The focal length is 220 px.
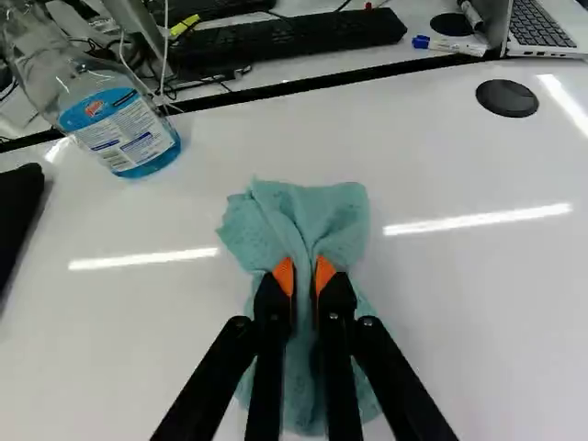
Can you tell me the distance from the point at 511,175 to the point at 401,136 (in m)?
0.147

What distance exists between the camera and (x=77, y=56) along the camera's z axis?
8.82 inches

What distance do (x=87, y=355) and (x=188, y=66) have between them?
0.485 meters

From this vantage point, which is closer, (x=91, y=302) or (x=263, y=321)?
(x=263, y=321)

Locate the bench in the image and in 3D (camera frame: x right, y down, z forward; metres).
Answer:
[478, 322], at (0.173, 0.092, 0.213)

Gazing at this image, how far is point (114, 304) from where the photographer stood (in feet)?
0.852

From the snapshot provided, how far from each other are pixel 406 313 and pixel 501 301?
0.315 feet

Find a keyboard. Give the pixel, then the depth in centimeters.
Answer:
(294, 39), 39.7 centimeters

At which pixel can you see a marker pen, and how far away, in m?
(450, 45), 0.371 m

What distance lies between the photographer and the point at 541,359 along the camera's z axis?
0.637 ft

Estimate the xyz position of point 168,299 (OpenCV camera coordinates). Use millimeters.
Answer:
(-157, 83, 256)

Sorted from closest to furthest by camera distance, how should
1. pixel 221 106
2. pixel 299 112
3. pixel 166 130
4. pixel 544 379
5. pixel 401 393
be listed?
1. pixel 401 393
2. pixel 544 379
3. pixel 166 130
4. pixel 299 112
5. pixel 221 106

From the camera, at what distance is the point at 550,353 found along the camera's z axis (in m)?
0.195

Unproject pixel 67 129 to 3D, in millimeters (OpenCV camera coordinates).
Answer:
(-279, -118, 251)

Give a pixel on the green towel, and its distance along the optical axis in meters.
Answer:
[299, 220], 0.179 meters

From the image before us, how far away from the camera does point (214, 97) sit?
405 mm

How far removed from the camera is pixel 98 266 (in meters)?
0.283

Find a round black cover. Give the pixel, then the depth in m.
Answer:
(507, 98), 0.328 m

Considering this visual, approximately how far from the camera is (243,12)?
51.7 centimetres

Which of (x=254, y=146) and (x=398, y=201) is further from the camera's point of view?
(x=254, y=146)

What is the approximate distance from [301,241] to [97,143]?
12.10 inches

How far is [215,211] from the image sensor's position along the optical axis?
0.301 meters
